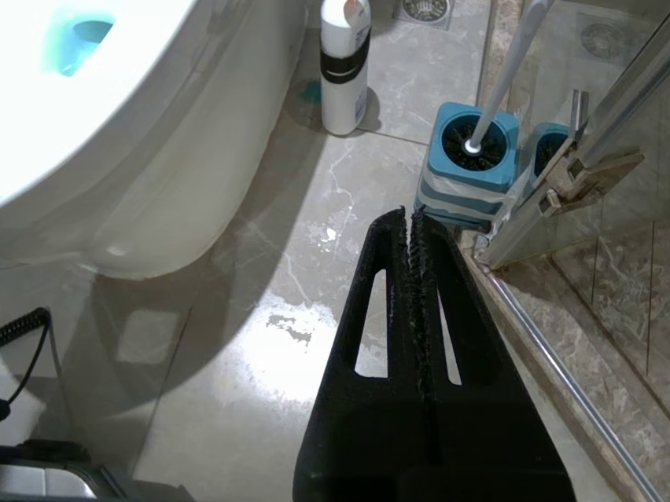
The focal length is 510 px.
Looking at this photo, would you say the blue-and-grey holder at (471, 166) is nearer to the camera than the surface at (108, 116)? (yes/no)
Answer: no
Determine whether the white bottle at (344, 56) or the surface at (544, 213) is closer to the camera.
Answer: surface at (544, 213)
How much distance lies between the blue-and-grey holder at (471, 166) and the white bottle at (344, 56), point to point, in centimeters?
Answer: 21.1
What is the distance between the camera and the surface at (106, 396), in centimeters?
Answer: 69.5
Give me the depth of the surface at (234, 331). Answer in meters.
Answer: 0.715
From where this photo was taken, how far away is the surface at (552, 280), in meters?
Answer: 0.681
